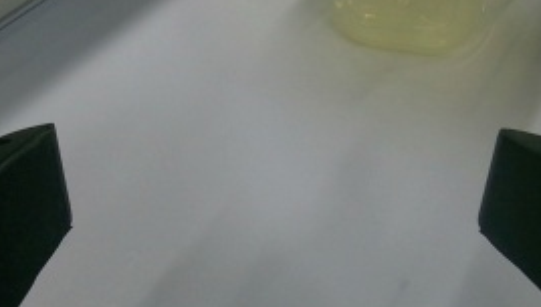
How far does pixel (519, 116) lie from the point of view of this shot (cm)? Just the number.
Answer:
16.9
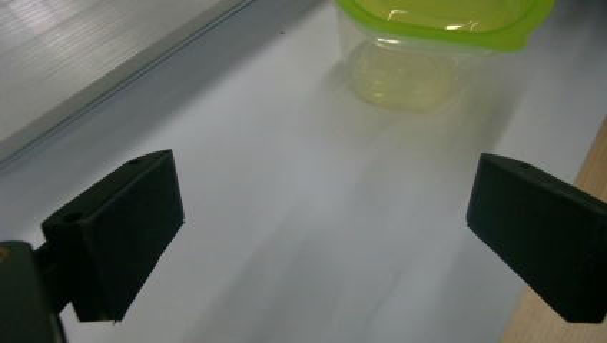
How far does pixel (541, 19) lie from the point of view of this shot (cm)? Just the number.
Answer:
12.8
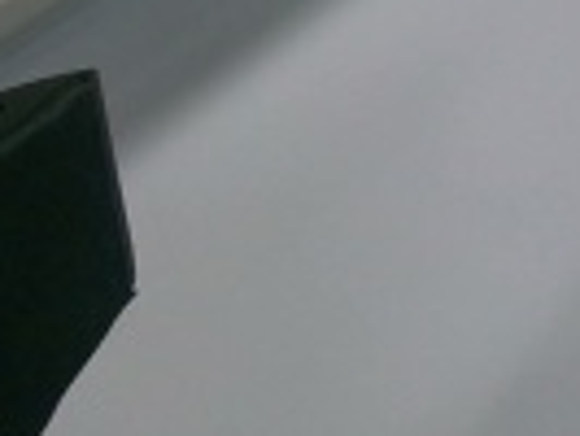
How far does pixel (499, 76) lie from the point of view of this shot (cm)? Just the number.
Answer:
20.5
